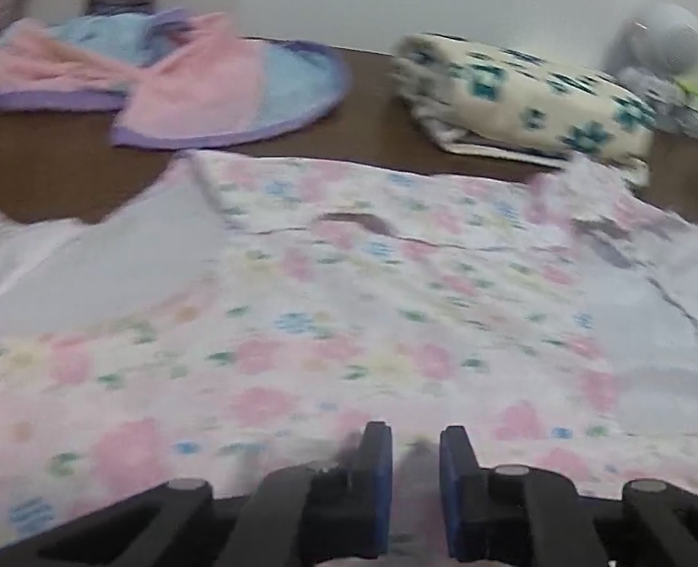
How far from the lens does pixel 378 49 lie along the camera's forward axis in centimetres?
58.3

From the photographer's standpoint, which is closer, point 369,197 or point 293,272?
point 293,272

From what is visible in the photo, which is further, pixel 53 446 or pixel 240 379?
pixel 240 379

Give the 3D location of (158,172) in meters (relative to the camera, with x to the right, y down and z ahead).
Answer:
(-0.091, -0.053, 0.287)

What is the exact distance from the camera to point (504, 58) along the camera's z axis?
0.392 metres

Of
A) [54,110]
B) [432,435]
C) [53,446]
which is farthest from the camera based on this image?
[54,110]

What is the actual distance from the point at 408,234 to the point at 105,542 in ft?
0.678

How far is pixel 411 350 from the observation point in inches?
8.10

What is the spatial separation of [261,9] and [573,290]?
1.403 feet

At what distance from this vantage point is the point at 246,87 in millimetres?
369

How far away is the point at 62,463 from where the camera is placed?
145 mm

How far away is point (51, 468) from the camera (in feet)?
0.468

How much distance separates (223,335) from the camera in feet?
0.658

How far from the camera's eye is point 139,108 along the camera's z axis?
31.9 cm

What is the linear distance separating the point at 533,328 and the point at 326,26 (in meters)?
0.434

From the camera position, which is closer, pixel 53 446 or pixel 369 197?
pixel 53 446

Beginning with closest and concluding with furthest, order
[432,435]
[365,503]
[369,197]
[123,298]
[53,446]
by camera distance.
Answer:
[365,503]
[53,446]
[432,435]
[123,298]
[369,197]

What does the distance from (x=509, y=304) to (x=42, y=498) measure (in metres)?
0.183

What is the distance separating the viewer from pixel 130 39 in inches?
14.03

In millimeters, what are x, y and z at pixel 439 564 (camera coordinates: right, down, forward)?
(20, 67, 138)

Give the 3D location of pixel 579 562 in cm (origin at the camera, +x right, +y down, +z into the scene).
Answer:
(2.9, 3.6, 7.1)

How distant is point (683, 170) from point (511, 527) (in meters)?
0.476

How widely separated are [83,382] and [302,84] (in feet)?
0.958
